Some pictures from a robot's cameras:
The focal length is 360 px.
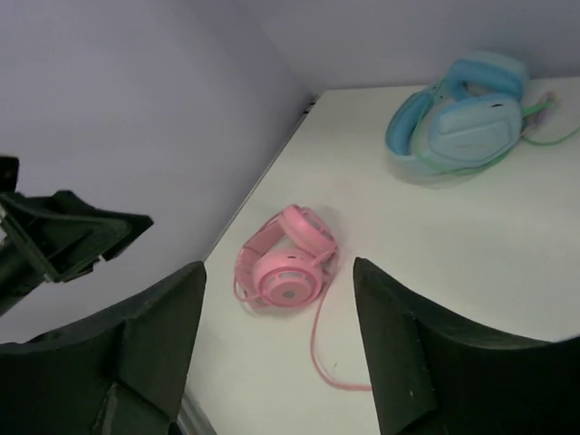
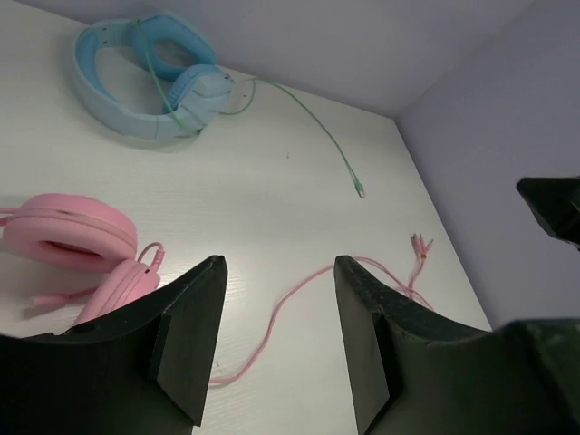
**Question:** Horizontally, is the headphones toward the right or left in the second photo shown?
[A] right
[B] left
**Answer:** [B]

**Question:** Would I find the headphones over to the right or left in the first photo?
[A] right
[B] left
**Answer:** [A]

